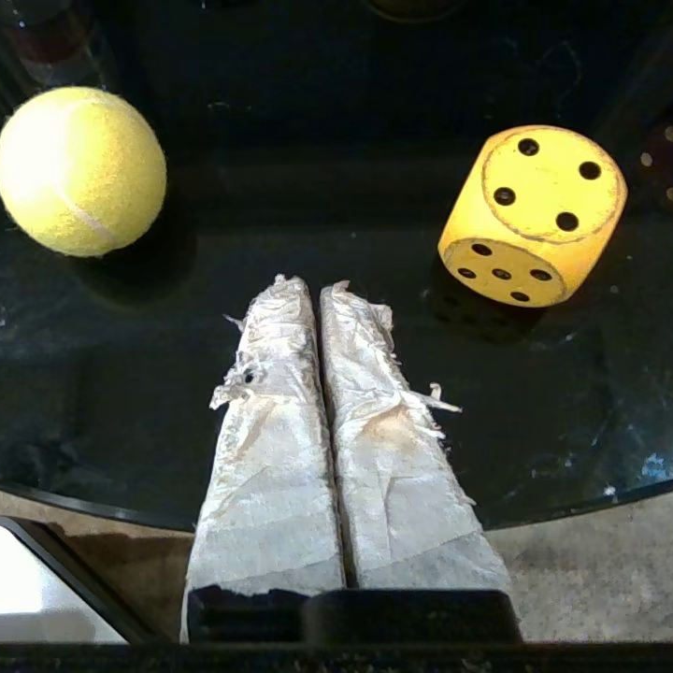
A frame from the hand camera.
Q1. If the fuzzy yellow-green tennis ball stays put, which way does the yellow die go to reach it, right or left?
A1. left

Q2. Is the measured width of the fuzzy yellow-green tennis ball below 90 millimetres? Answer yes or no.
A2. Yes.

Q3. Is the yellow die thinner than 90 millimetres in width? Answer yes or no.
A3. Yes.

